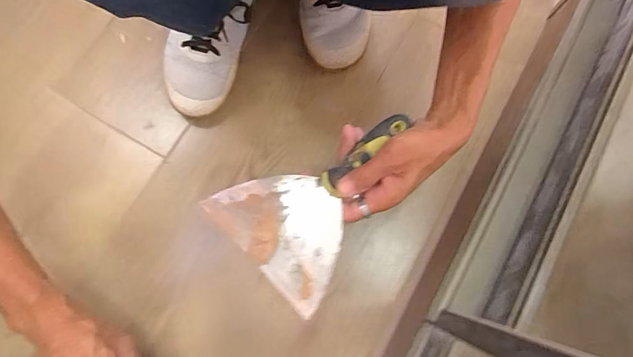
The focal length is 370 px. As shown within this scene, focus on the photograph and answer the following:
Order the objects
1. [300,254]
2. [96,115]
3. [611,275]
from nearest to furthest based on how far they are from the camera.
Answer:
1. [300,254]
2. [611,275]
3. [96,115]

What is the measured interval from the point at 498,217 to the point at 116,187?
0.491 meters

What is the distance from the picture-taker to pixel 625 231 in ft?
1.532

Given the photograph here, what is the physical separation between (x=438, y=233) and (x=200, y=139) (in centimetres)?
35.8

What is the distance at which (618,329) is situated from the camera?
0.417 metres

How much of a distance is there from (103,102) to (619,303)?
72.1 cm

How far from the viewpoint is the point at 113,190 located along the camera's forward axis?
1.667 ft

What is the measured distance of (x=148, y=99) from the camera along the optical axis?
1.757 feet

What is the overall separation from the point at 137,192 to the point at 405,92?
0.414m

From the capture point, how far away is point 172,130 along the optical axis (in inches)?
20.80

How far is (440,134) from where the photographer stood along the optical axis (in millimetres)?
342

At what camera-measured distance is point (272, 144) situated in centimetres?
52.6

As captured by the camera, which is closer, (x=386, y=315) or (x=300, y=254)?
(x=300, y=254)

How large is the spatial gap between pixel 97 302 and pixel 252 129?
0.999 ft

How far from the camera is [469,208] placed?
0.503 m

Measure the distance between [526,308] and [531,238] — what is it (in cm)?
7.6

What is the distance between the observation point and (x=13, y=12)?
22.15 inches

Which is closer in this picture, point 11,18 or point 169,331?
point 169,331

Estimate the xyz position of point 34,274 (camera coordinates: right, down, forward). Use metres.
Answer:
(-0.254, 0.086, 0.329)

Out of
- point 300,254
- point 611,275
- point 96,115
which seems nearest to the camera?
point 300,254

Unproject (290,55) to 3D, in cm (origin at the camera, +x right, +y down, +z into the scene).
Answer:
(-4.1, -18.9, 56.3)

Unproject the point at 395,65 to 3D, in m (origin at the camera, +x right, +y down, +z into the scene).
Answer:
(0.121, -0.173, 0.560)

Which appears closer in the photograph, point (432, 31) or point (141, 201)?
point (141, 201)
